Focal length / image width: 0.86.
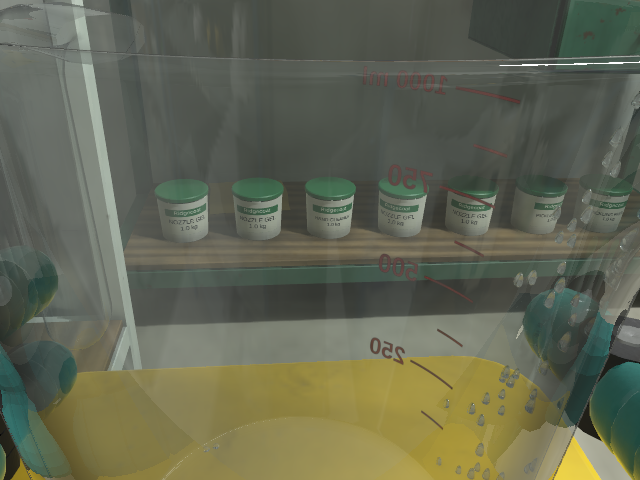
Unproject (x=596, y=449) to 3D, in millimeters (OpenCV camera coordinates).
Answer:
(533, 404, 1067)

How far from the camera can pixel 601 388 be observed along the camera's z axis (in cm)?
9.8

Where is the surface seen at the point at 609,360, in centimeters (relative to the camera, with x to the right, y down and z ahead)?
(5.2, 2.2, 10.0)

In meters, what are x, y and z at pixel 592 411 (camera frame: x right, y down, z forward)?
(0.049, 0.031, 0.100)

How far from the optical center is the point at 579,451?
0.805 ft

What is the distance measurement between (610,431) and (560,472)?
0.16 metres

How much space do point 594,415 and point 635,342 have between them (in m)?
0.02

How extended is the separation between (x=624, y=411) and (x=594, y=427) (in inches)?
0.59

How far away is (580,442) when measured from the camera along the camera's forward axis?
42.56 inches

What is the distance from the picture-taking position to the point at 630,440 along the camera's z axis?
0.291 ft

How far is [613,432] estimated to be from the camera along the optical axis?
93 mm

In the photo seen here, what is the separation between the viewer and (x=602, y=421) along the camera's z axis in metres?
0.10

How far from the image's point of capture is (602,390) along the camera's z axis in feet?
0.32

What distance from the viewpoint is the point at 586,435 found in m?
1.10

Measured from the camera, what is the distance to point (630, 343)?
0.10 m

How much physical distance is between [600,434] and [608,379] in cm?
1.0
